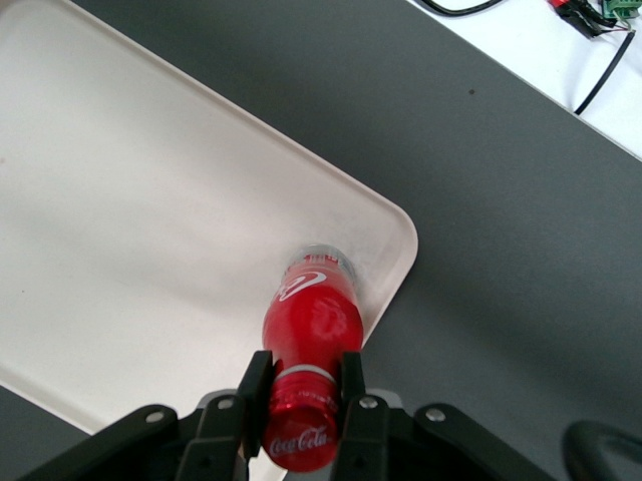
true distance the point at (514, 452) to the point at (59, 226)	0.328 m
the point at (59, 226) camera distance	0.295 m
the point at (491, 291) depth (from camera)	0.320 m
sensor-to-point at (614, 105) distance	0.333 m
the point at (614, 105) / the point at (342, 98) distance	0.238 m
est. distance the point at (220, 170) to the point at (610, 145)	0.330 m
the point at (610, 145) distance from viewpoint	0.329 m
